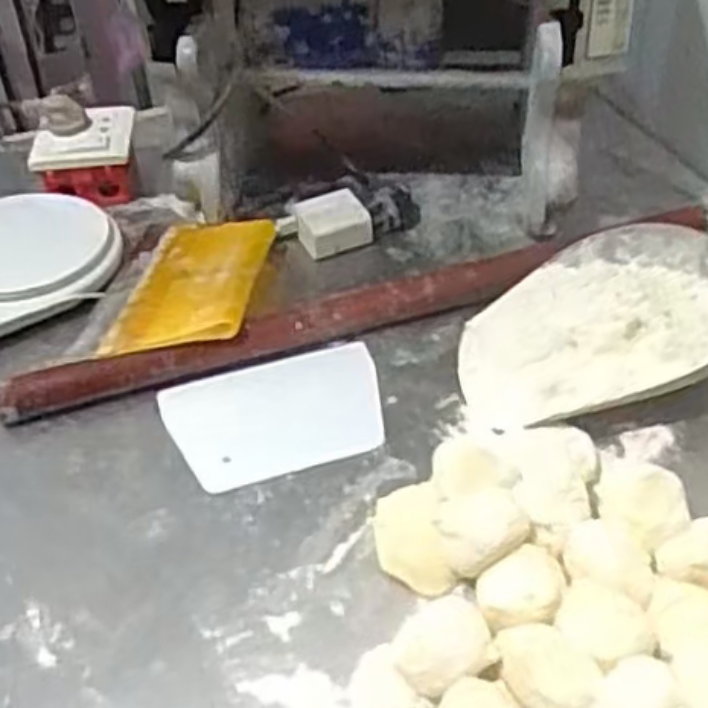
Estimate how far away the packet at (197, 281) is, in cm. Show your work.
Opposite edges: (94, 355), (274, 222)
Physical span ≈ 17.2 cm
Span in the image = √((274 - 94)² + (355 - 222)²) = 224 px
Focal length ≈ 960 px
Depth = focal length · physical span / span in the image = 960 · 17.2 / 224 = 73.7 cm
